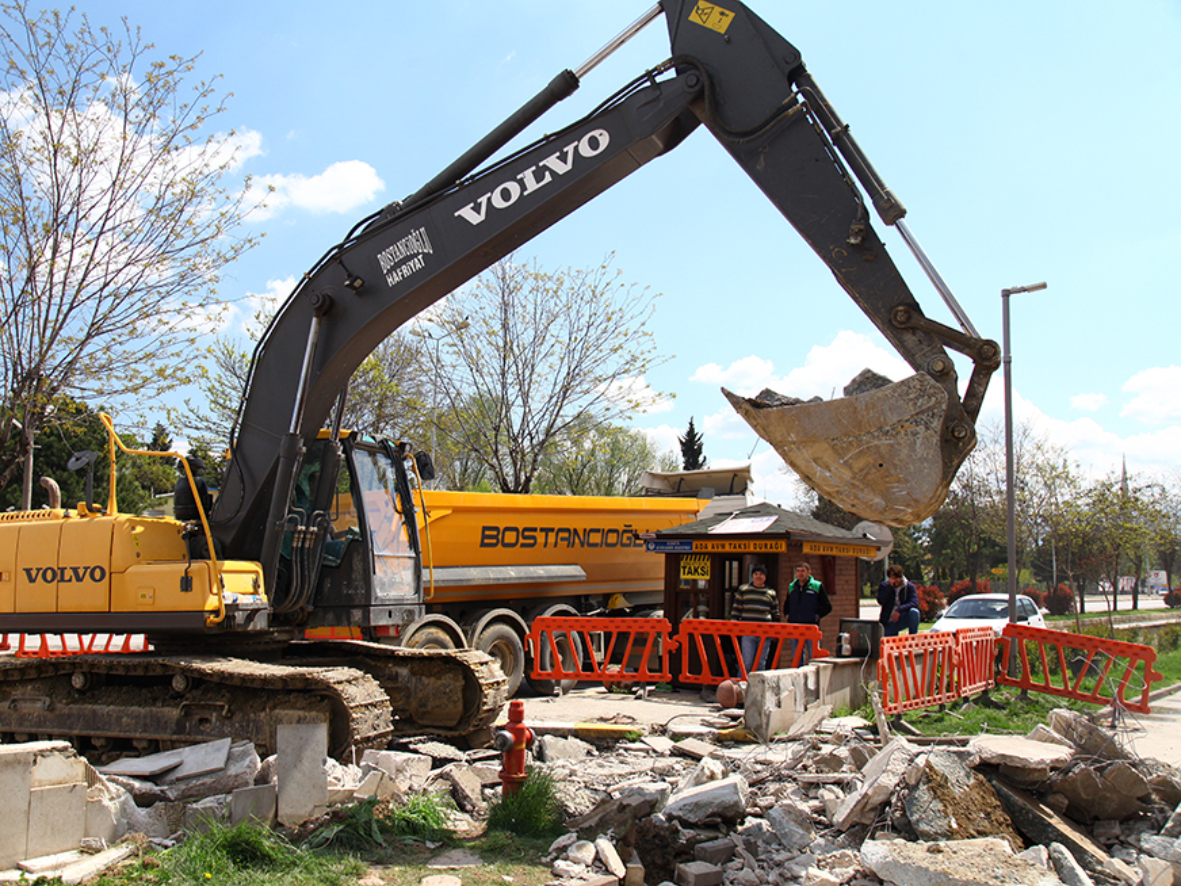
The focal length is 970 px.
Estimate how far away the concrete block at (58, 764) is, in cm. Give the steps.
Opposite edges: (32, 768), (86, 768)
Real size ≈ 31.4 cm
Size in the image = 86 - 32 = 54 px
Distance = focal length * real size / size in the image = 970 * 31.4 / 54 = 564.0 cm
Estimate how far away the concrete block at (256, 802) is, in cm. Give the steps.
Opposite edges: (231, 805), (276, 805)
Real size ≈ 28.7 cm
Size in the image = 276 - 231 = 45 px
Distance = focal length * real size / size in the image = 970 * 28.7 / 45 = 618.6 cm
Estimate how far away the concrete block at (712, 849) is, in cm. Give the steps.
Opposite edges: (693, 855), (736, 846)
Real size ≈ 26.4 cm
Size in the image = sqrt((736 - 693)^2 + (855 - 846)^2) = 44 px
Distance = focal length * real size / size in the image = 970 * 26.4 / 44 = 582.0 cm
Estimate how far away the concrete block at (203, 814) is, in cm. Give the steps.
Opposite edges: (183, 823), (230, 807)
Real size ≈ 31.0 cm
Size in the image = sqrt((230 - 183)^2 + (823 - 807)^2) = 50 px
Distance = focal length * real size / size in the image = 970 * 31.0 / 50 = 601.4 cm
